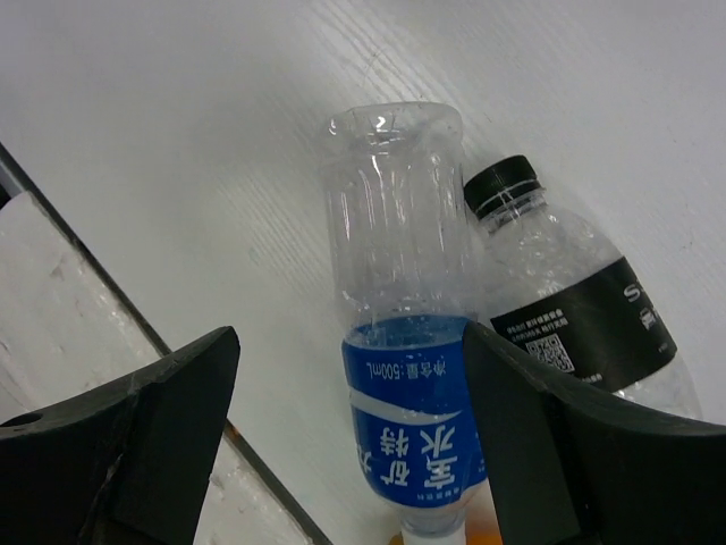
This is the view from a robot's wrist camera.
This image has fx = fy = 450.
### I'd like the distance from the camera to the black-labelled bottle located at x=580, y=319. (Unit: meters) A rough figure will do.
approx. 0.17 m

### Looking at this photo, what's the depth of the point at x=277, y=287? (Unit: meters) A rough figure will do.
approx. 0.24 m

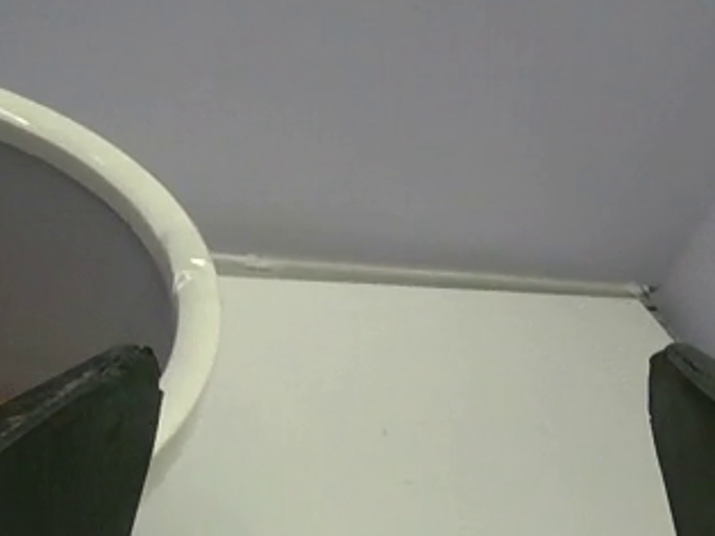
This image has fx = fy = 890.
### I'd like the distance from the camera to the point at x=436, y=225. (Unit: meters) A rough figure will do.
approx. 0.93 m

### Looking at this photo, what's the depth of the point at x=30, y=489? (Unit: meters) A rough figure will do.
approx. 0.11 m

